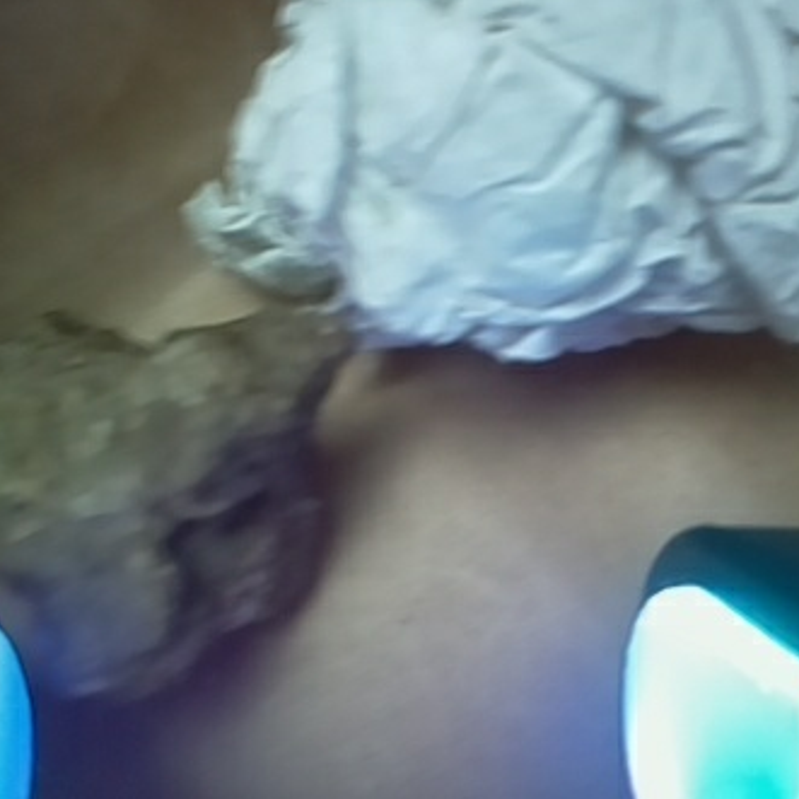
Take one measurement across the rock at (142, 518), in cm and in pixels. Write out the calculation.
Actual size ~ 2.7 cm
Edge pixels: (138, 339), (146, 692)
Size in pixels = sqrt((146 - 138)**2 + (692 - 339)**2) = 353 px
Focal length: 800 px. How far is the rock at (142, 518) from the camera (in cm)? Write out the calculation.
Distance from the camera = focal length * actual size / size in pixels = 800 * 2.7 / 353 = 6.1 cm
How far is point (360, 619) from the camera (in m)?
0.08
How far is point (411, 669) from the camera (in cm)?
7.3
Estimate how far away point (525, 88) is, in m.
0.05
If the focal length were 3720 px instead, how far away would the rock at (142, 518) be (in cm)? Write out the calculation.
Distance from the camera = focal length * actual size / size in pixels = 3720 * 2.7 / 353 = 28.5 cm
